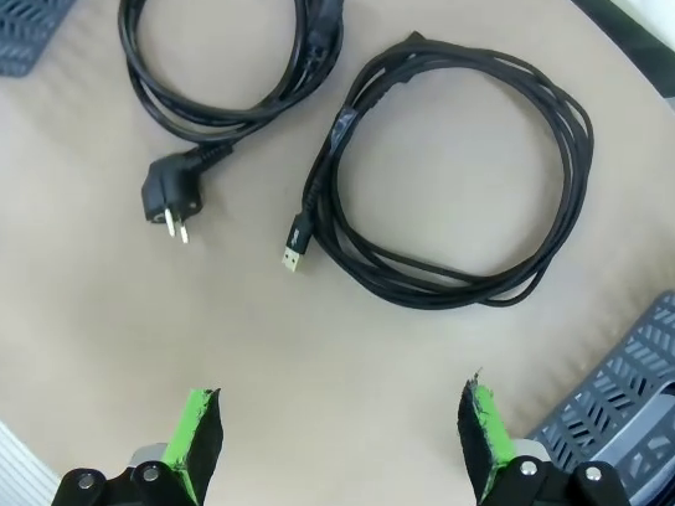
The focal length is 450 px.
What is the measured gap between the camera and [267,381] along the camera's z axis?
11.88 inches

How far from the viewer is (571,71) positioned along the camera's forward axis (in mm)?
249

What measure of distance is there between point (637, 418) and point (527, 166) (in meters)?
0.17

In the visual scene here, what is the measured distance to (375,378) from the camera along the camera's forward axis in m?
0.29

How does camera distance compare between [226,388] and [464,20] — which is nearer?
[464,20]

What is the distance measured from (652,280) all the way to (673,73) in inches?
5.84

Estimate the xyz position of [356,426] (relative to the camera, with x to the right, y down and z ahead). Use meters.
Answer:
(0.013, 0.121, 0.300)

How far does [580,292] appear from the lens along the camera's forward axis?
27.1 centimetres

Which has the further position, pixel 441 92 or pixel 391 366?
pixel 391 366

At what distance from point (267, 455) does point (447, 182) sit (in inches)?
9.19

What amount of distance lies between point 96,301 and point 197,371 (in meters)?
0.10

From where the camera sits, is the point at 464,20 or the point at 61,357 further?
the point at 61,357

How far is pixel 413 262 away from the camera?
274 mm

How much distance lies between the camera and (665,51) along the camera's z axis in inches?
8.70

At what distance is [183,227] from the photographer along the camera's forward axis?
0.28 m

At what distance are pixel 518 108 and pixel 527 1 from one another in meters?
0.08

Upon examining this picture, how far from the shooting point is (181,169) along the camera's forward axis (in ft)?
0.88

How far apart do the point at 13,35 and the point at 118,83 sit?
9.9 centimetres

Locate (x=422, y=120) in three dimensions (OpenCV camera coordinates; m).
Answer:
(0.052, -0.082, 0.266)

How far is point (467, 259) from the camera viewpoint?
0.902 ft

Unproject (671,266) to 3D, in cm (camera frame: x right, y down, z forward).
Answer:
(23.9, 0.7, 26.0)
